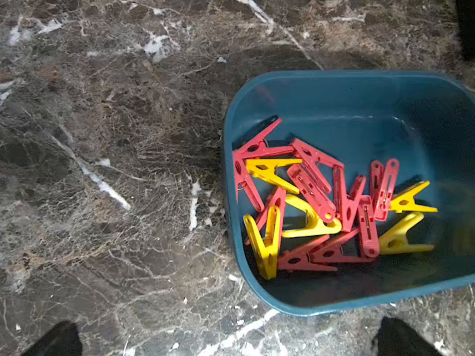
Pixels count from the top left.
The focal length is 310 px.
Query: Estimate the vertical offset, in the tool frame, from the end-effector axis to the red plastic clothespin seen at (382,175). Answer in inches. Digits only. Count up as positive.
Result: -2.4
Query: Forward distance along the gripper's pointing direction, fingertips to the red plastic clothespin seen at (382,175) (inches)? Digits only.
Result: 7.7
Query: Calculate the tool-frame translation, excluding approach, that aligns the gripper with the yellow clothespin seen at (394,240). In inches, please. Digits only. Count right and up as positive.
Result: 6.4, -4.2
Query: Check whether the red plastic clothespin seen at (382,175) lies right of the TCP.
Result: Yes
